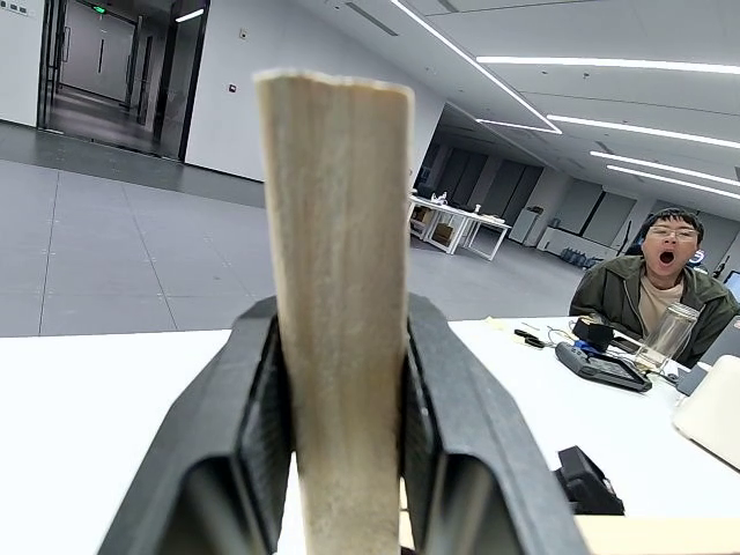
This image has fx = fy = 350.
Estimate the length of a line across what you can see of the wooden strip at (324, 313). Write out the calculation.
True size ≈ 2.3 cm
Endpoints: (279, 313), (405, 313)
Size in the image = 405 − 279 = 126 px
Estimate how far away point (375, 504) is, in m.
0.079
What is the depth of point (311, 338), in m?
0.065
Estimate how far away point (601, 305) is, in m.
1.339
